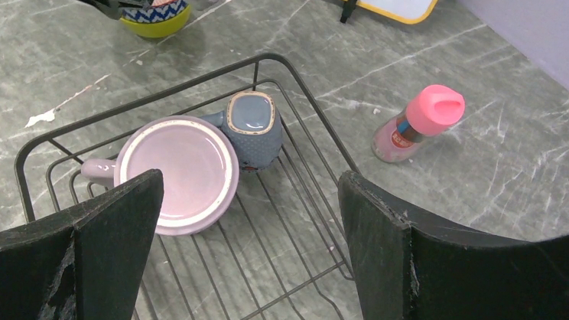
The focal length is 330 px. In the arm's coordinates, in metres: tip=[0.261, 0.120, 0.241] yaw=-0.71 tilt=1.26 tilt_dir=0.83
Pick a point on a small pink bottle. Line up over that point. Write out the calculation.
Small pink bottle: at (434, 112)
Spot straight below the gripper: (238, 234)
Gap right in the picture ≈ 0.172 m
Gap up in the picture ≈ 0.095 m
Picture right, in the arm's axes = (cos(yaw), sin(yaw)) = (cos(-0.71), sin(-0.71)) = (0.758, -0.652)
Picture up, in the arm's axes = (-sin(yaw), cos(yaw)) = (0.652, 0.758)
Move = gap right × picture right + gap up × picture up = 0.172 × (0.758, -0.652) + 0.095 × (0.652, 0.758) = (0.192, -0.040) m
New position = tip + move = (0.261, 0.120) + (0.192, -0.040) = (0.453, 0.080) m
Length of the move = √(0.192² + (-0.040)²) = 0.196 m
Lined up before moving (within 0.02 m)? 0.196 ≥ 0.02, so no
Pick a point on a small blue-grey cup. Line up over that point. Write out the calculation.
Small blue-grey cup: at (248, 122)
Spot straight below the gripper: (238, 234)
Gap right in the picture ≈ 0.005 m
Gap up in the picture ≈ 0.081 m
Picture right, in the arm's axes = (cos(yaw), sin(yaw)) = (cos(-0.71), sin(-0.71)) = (0.758, -0.652)
Picture up, in the arm's axes = (-sin(yaw), cos(yaw)) = (0.652, 0.758)
Move = gap right × picture right + gap up × picture up = 0.005 × (0.758, -0.652) + 0.081 × (0.652, 0.758) = (0.057, 0.058) m
New position = tip + move = (0.261, 0.120) + (0.057, 0.058) = (0.318, 0.178) m
Length of the move = √(0.057² + 0.058²) = 0.081 m
Lined up before moving (within 0.02 m)? 0.081 ≥ 0.02, so no
